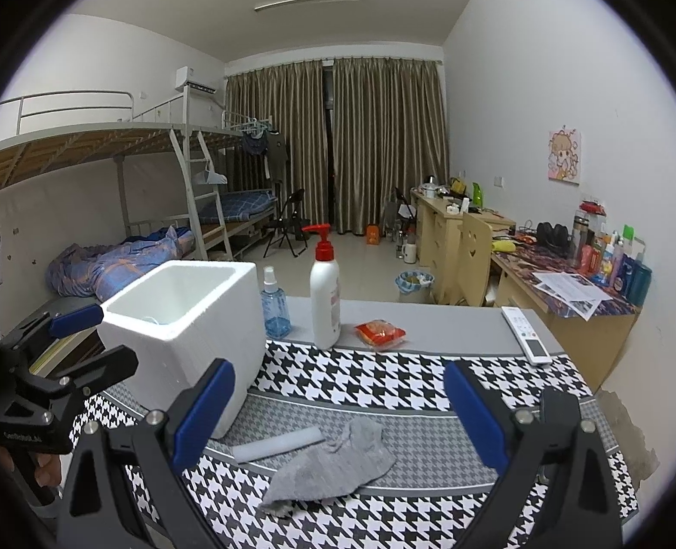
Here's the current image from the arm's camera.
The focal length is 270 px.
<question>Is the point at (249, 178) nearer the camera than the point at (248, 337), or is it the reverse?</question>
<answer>the point at (248, 337)</answer>
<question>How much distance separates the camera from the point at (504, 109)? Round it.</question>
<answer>around 5 feet</answer>
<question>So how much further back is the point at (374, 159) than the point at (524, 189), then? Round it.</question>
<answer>around 6 feet</answer>
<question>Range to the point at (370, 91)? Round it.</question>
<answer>around 10 feet</answer>
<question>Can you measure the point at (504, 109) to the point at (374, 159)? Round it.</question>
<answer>around 7 feet</answer>
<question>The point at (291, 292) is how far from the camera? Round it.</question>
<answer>around 7 feet</answer>
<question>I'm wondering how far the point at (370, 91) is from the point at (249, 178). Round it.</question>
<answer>around 7 feet</answer>
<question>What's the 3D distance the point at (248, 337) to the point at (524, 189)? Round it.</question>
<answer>around 6 feet</answer>
